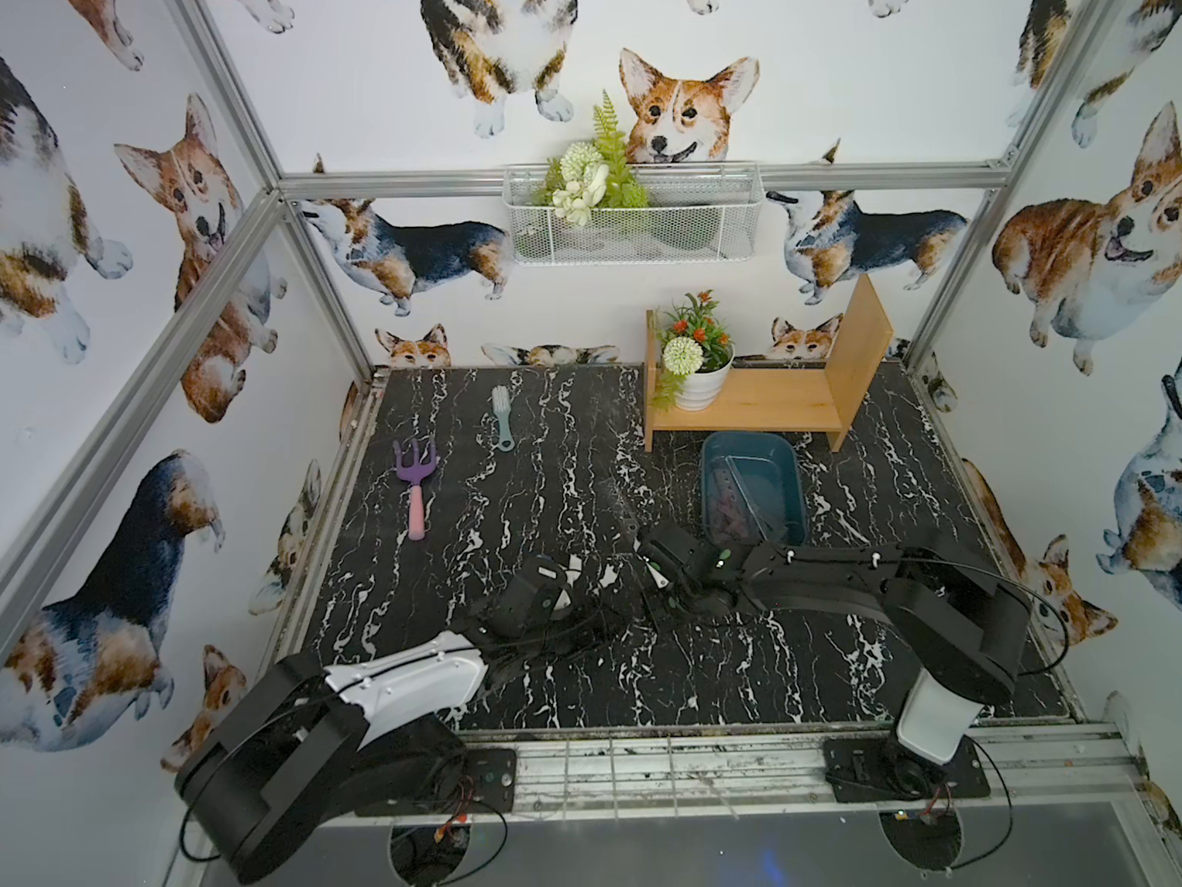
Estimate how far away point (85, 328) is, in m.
0.603
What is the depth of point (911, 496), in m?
1.037
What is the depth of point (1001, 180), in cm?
94.9
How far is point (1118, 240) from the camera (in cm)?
78.3
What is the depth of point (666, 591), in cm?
78.4
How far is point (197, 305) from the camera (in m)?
0.743
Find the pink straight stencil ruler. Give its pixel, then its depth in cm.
(733, 519), 99.8 cm
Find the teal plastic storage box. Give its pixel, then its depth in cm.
(753, 483), 105.6 cm
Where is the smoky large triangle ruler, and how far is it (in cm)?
(739, 517), 99.8 cm
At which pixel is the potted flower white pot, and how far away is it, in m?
(695, 354), 0.934 m
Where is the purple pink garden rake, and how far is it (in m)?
(417, 517), 0.996 m
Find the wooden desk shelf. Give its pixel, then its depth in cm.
(832, 397), 109.1 cm
